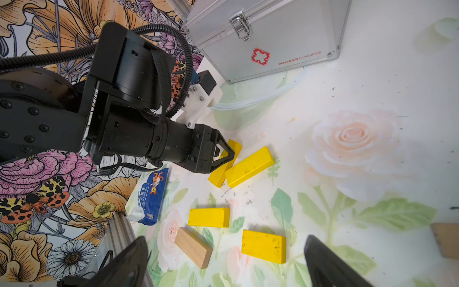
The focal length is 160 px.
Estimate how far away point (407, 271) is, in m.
0.147
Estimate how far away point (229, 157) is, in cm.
30.1
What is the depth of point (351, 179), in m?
0.198
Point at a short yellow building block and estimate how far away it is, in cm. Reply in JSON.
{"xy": [212, 217], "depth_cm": 29.0}
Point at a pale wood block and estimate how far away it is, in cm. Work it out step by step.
Location: (192, 245)
Endpoints: (187, 255), (199, 239)
Size in the image = √((199 − 187)² + (255 − 239)²) = 20 px
Actual size ≈ 3.6 cm
Depth = focal length × actual size / size in the image = 160 × 3.6 / 20 = 28.8 cm
